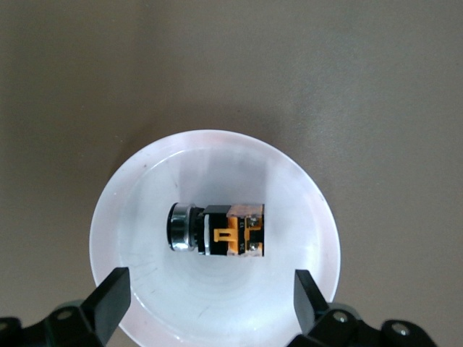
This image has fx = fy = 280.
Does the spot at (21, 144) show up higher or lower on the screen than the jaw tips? higher
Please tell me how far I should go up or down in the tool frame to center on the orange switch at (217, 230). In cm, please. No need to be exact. up by 2 centimeters
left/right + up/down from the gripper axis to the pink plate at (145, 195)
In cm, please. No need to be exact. left by 6 centimeters, up by 4 centimeters
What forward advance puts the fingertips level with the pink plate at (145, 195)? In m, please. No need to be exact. 0.06 meters
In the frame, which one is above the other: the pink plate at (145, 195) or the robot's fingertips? the pink plate at (145, 195)
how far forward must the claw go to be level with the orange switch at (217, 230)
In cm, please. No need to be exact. 2 centimeters
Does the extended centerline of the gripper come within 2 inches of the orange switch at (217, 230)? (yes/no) yes
